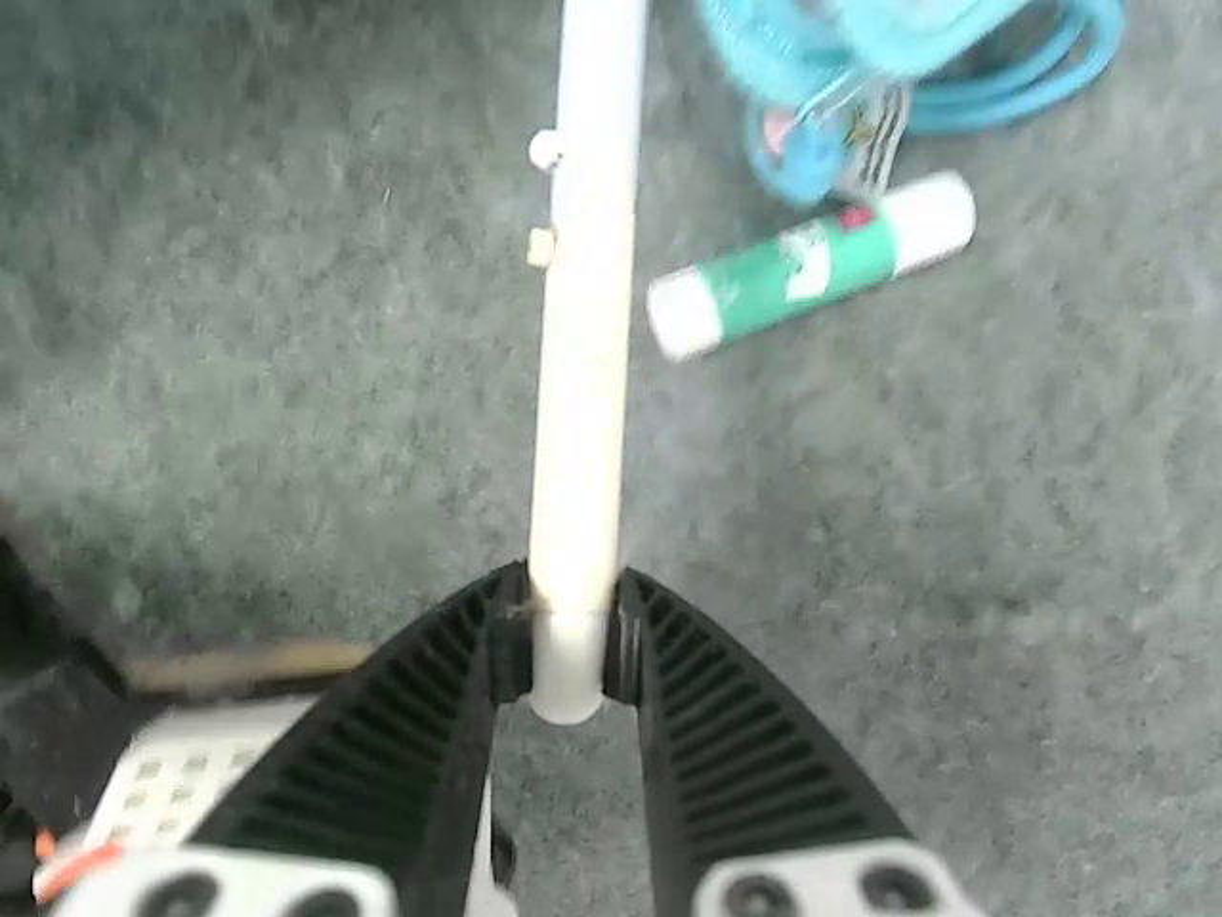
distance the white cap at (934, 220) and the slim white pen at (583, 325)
Approximately 14.7 centimeters
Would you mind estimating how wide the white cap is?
Approximately 2.4 centimeters
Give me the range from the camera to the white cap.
Approximately 23.3 centimeters
